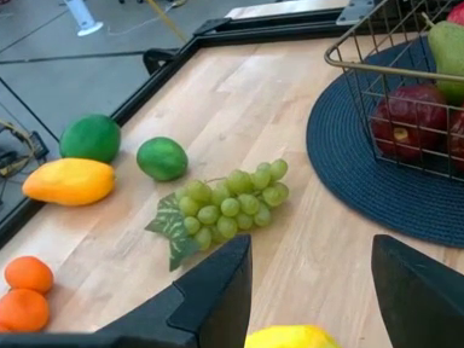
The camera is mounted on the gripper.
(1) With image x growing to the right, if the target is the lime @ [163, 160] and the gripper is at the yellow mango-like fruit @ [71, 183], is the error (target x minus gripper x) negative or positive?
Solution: positive
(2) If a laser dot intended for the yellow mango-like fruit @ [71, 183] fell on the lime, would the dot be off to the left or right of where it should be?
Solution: right
